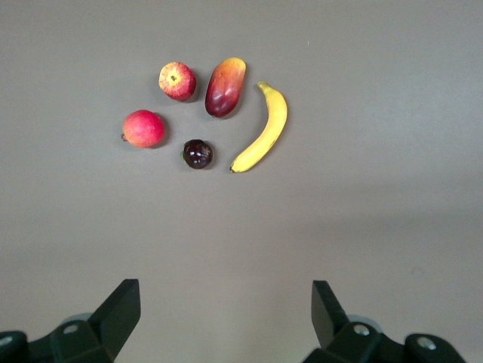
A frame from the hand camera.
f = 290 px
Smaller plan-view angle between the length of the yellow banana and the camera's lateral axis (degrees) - 72°
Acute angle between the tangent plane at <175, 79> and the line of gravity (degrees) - 84°
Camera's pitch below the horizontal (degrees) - 84°
